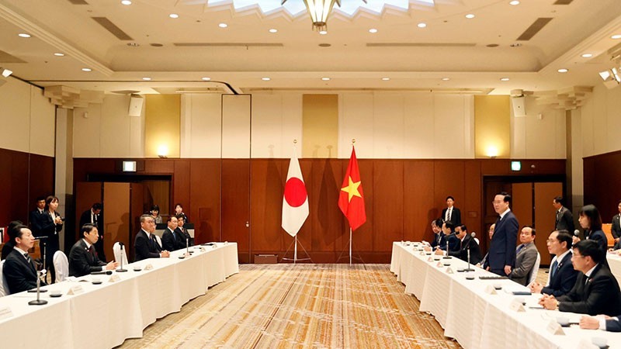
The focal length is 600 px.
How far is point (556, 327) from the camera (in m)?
3.451
